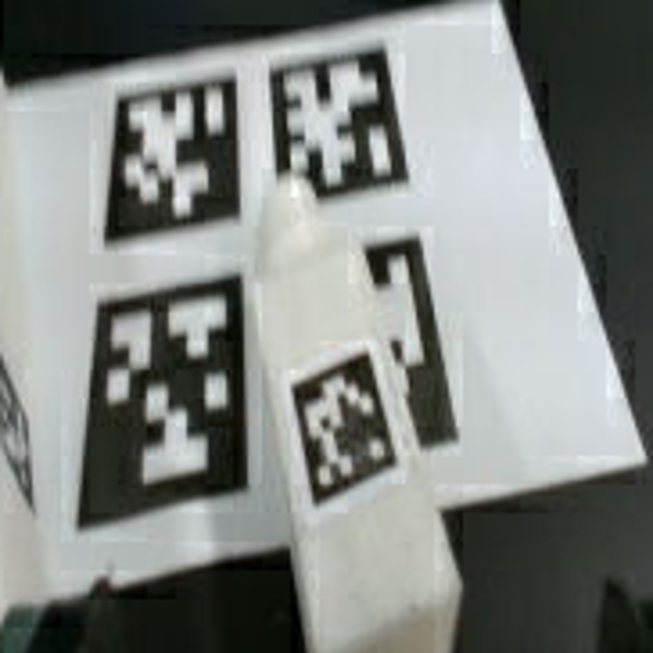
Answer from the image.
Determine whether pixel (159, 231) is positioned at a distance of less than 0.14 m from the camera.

no

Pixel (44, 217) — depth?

approx. 0.204 m

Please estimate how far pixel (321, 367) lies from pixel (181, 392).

approx. 0.056 m

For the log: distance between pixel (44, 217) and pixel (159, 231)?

approx. 0.043 m

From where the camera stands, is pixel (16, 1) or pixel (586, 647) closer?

pixel (586, 647)

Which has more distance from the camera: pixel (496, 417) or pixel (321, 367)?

pixel (496, 417)

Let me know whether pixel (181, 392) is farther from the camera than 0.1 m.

yes

